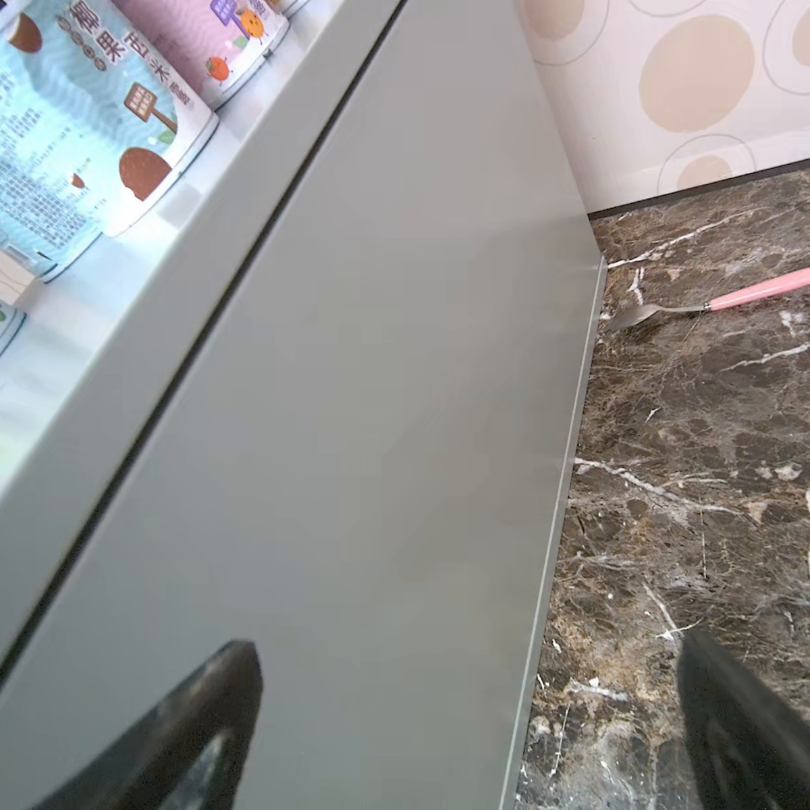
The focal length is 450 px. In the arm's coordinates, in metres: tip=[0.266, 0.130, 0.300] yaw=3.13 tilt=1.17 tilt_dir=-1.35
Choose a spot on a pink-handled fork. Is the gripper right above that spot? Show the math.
Pink-handled fork: at (771, 288)
Spot straight below the gripper: (679, 729)
Error right in the image ≈ 0.164 m
Error up in the image ≈ 0.299 m
Image right, in the arm's axes = (cos(yaw), sin(yaw)) = (cos(3.13), sin(3.13)) = (-1.000, 0.012)
Image up, in the arm's axes = (-sin(yaw), cos(yaw)) = (-0.012, -1.000)
Move = error right × image right + error up × image up = 0.164 × (-1.000, 0.012) + 0.299 × (-0.012, -1.000) = (-0.168, -0.297) m
Goal = tip + move = (0.266, 0.130) + (-0.168, -0.297) = (0.098, -0.167) m
Distance to move = √((-0.168)² + (-0.297)²) = 0.341 m
Lined up (within 0.02 m)? 0.341 ≥ 0.02, so no
